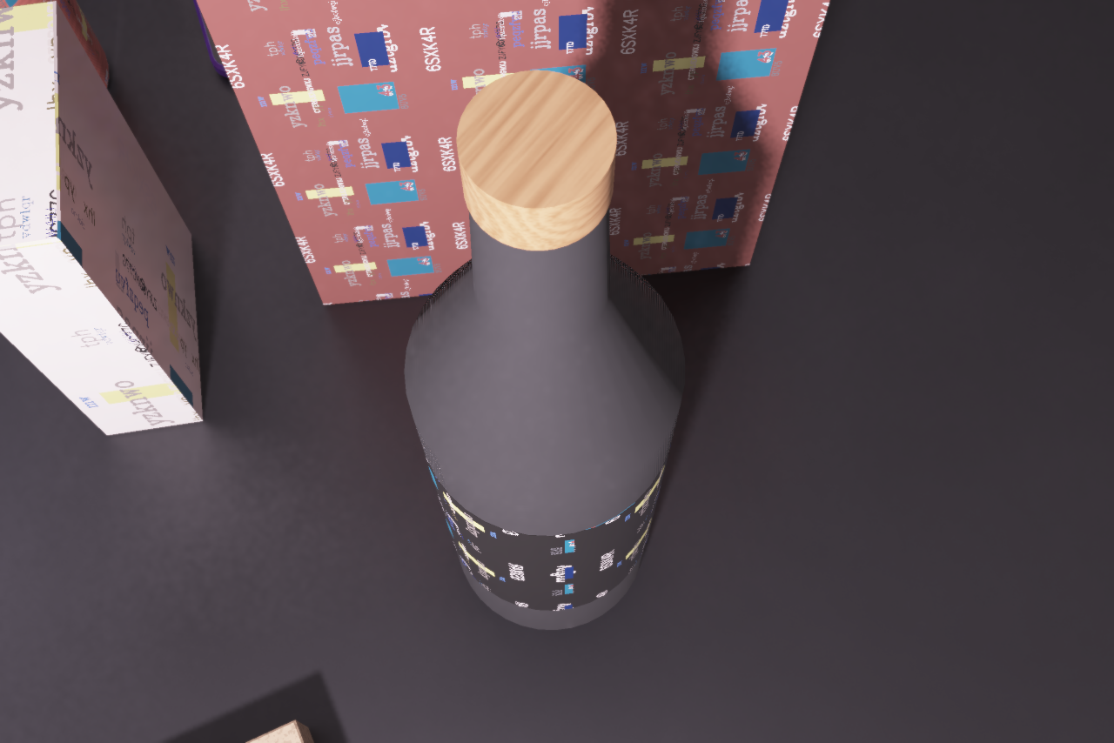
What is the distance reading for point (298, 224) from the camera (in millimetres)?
490

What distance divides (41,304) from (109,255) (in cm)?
2.8

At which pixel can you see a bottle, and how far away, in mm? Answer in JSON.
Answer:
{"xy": [544, 364], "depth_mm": 297}

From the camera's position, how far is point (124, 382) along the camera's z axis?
19.25 inches

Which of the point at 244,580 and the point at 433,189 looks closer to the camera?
the point at 433,189

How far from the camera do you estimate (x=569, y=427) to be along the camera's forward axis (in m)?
0.314

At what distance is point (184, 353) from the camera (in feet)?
1.715

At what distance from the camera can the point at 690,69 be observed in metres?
0.420

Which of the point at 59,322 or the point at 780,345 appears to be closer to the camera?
the point at 59,322

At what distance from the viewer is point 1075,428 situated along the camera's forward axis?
0.536 meters

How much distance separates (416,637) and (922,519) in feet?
0.686

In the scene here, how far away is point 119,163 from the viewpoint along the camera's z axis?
467mm

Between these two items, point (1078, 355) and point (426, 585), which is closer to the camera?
point (426, 585)

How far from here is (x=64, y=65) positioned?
41.7cm

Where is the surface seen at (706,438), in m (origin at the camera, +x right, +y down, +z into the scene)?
(0.062, 0.028, 0.535)

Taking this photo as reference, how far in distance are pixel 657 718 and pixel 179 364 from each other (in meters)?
0.234

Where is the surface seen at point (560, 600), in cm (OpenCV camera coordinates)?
(0.1, 8.1, 45.4)

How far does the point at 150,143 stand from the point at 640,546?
0.998 ft
